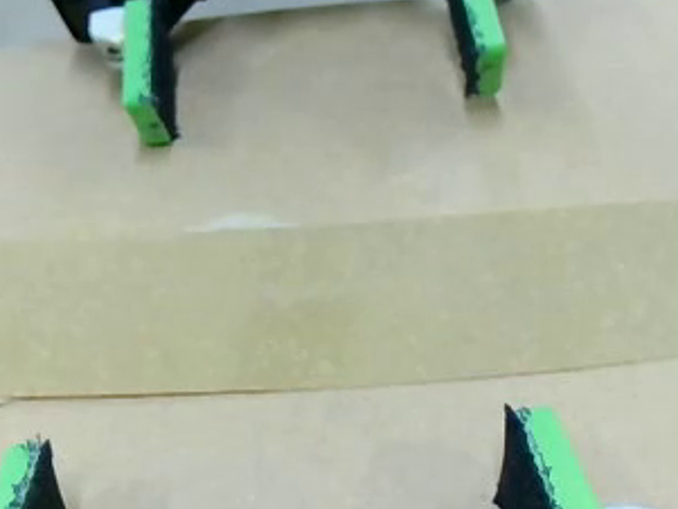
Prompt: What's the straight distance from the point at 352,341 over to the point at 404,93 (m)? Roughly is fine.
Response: About 0.09 metres.

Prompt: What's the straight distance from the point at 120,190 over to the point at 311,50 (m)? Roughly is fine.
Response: About 0.08 metres.

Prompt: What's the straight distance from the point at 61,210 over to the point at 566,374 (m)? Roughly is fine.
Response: About 0.13 metres.

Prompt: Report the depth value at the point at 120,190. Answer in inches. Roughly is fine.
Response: I'd say 8 inches.

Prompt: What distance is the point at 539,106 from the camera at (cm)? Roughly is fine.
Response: It's roughly 22 centimetres from the lens.

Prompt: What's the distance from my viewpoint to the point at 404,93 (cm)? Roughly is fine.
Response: Looks like 23 centimetres.

